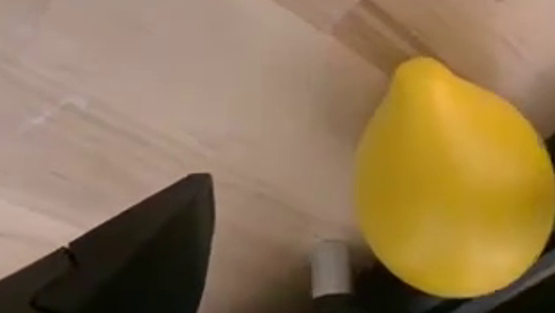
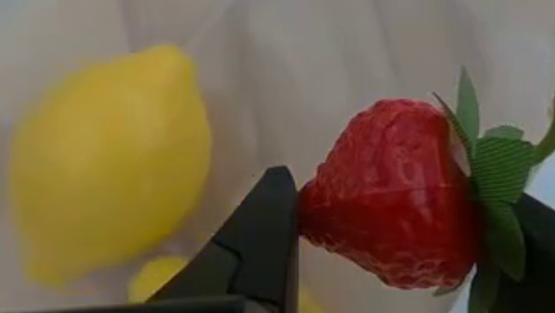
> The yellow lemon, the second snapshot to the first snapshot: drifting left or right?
right
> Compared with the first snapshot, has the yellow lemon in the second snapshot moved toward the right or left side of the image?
left
